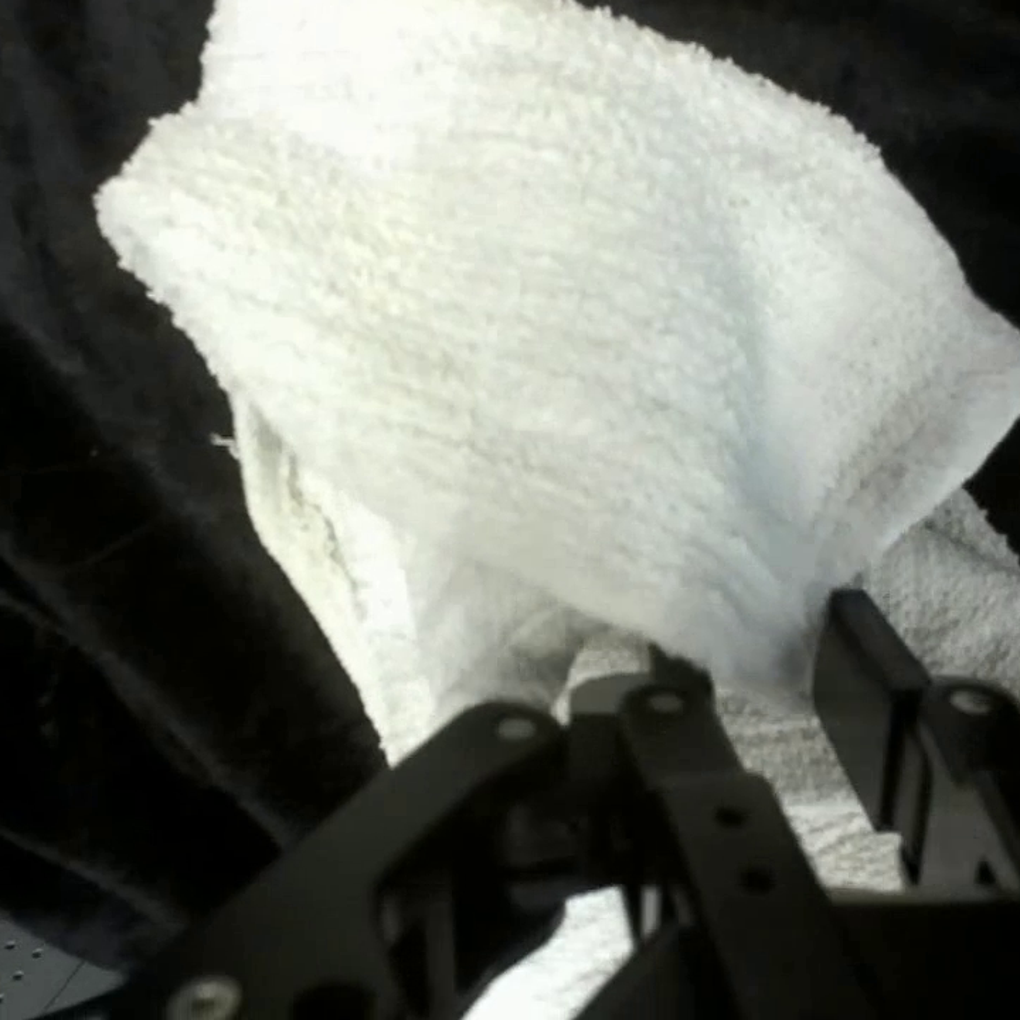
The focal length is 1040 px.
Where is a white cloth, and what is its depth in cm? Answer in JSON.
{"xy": [618, 366], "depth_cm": 14.9}
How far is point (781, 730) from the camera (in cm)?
16.3
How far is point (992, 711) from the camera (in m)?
0.12
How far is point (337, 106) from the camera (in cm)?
15.3
